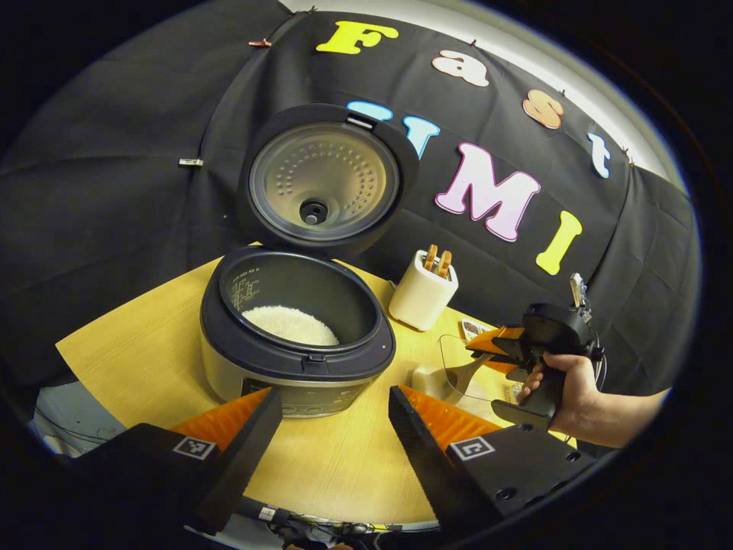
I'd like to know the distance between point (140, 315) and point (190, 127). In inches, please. About 31 in
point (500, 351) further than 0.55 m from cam No
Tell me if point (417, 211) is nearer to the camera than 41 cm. No
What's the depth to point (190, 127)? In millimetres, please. About 552 mm
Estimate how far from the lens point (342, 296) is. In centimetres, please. About 39 cm
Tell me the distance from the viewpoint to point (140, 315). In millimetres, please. About 281 mm
